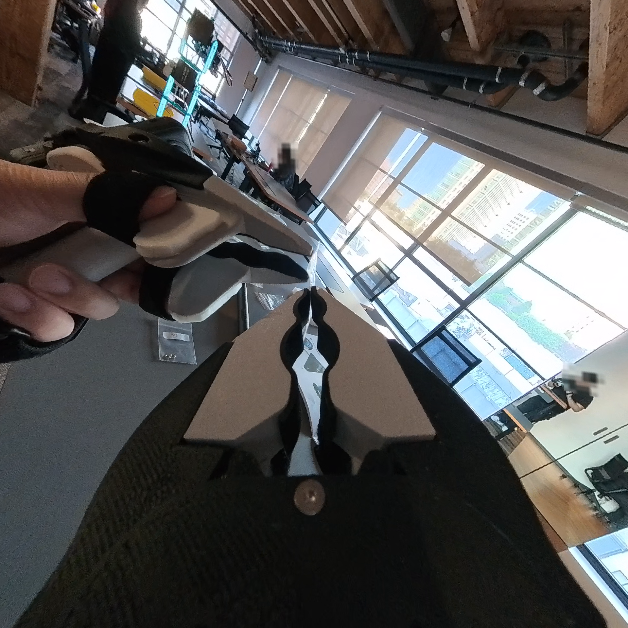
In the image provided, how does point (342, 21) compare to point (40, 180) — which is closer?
point (40, 180)

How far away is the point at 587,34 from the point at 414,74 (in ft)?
6.11

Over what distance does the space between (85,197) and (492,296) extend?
3.91 metres

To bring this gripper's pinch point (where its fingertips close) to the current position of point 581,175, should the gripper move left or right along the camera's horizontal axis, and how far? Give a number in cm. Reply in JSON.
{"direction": "right", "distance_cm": 268.9}

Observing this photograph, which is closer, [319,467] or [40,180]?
[40,180]

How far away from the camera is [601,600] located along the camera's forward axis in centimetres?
204.0

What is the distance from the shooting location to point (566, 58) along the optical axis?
2.50m

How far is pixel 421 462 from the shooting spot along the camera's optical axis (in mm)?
60

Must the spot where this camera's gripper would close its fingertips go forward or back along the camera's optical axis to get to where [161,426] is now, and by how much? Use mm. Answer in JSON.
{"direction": "back", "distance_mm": 86}

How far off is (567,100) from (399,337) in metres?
3.17

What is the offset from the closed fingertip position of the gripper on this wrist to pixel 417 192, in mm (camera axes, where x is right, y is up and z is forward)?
(1679, 1957, 4129)

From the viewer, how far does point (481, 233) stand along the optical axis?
11.466 feet

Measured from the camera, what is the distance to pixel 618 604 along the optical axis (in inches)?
81.00

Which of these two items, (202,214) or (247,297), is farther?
(247,297)

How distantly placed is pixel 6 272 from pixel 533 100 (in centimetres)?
467.4

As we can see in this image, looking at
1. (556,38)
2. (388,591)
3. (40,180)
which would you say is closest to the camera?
(388,591)

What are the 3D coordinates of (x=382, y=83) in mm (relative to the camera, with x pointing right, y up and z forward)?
(1259, 4220, 4819)

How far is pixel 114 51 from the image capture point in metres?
2.35

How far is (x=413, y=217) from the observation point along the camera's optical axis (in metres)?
4.26

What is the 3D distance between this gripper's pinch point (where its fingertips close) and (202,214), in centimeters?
6.8

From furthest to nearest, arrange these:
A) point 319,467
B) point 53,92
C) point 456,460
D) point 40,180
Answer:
1. point 53,92
2. point 319,467
3. point 40,180
4. point 456,460

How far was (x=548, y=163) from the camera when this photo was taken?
2.86 meters

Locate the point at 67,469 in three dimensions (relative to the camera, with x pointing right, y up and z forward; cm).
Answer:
(-16.6, -10.5, 17.8)

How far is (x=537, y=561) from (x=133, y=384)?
0.29m

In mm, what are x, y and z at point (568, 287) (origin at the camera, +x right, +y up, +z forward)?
(2695, 276, 2792)

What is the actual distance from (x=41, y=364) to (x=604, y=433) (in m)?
3.71

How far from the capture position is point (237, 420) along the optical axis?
68 millimetres
